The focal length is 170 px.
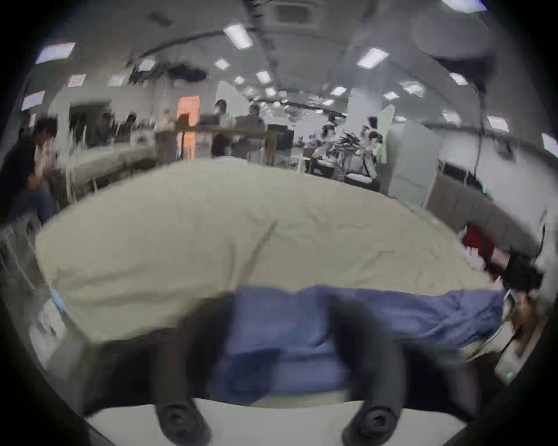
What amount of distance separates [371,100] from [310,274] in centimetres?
667.3

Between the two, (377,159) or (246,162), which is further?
(377,159)

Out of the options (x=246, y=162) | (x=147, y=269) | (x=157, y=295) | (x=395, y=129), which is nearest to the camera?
(x=157, y=295)

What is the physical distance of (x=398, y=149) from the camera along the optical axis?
2531 mm

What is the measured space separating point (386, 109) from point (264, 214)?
14.148 ft

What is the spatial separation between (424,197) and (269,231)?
12.859 ft

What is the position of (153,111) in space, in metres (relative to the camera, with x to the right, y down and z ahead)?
(-5.273, -4.707, 4.496)

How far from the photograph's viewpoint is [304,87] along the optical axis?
6.260 meters

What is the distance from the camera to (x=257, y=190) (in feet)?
1.983

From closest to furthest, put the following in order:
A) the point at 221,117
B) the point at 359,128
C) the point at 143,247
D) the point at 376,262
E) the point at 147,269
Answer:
the point at 147,269 < the point at 143,247 < the point at 376,262 < the point at 221,117 < the point at 359,128

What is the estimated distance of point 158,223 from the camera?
1.032ft

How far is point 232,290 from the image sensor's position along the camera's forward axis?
0.709 feet

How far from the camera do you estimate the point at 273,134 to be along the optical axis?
65.48 inches

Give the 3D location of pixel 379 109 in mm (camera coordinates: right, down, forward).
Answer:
(3517, -4003, 4226)

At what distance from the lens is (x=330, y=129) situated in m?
3.182

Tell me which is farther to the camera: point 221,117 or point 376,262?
point 221,117

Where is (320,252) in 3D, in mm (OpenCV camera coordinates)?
(86, 61, 334)

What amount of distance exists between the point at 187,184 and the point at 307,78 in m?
8.921

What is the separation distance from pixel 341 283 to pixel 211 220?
0.306 m

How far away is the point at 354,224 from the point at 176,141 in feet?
9.421

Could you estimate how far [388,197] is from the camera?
3.250ft

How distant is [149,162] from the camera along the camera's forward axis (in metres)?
1.453
